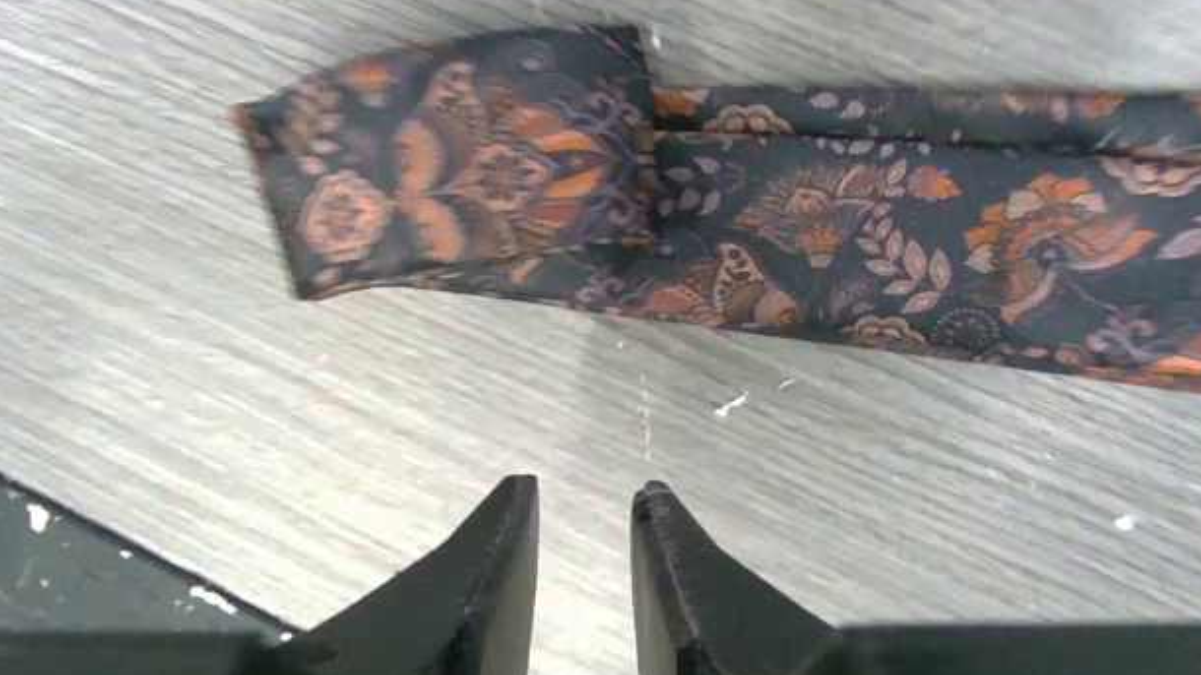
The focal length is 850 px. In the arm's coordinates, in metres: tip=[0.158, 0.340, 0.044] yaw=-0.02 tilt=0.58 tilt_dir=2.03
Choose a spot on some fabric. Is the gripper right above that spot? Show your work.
Fabric: pixel (1154, 239)
Where the gripper would land: (630, 422)
Error right in the picture ≈ 0.087 m
Error up in the picture ≈ 0.046 m
Picture right, in the arm's axes = (cos(yaw), sin(yaw)) = (cos(-0.02), sin(-0.02)) = (1.000, -0.020)
Picture up, in the arm's axes = (-sin(yaw), cos(yaw)) = (0.020, 1.000)
Move = error right × picture right + error up × picture up = 0.087 × (1.000, -0.020) + 0.046 × (0.020, 1.000) = (0.088, 0.044) m
Target = tip + move = (0.158, 0.340) + (0.088, 0.044) = (0.246, 0.384) m
Distance to move = √(0.088² + 0.044²) = 0.098 m
Lined up (within 0.02 m)? 0.098 ≥ 0.02, so no
